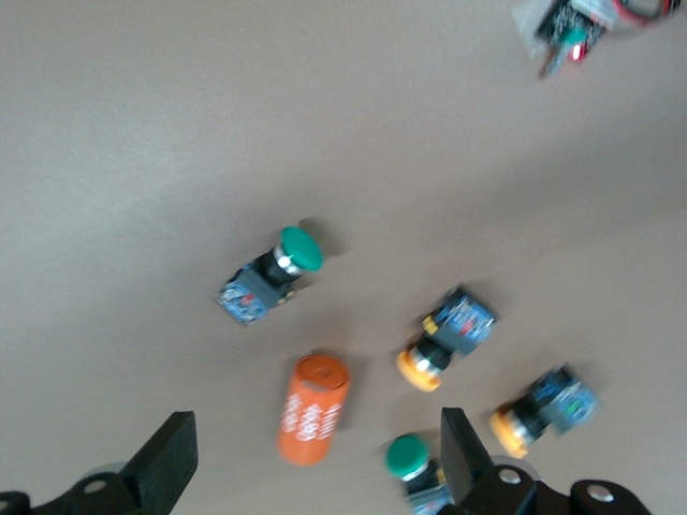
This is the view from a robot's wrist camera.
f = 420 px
Q1. Is the buttons at (274,274) left or right of the robot hand?
A1. left

Q2. you need to point at the buttons at (274,274) - up or down in your camera picture?
A2. up

Q3. How much further along its pointing direction must the tool tip go to reach the level of the buttons at (274,274)?
A3. 0.137 m

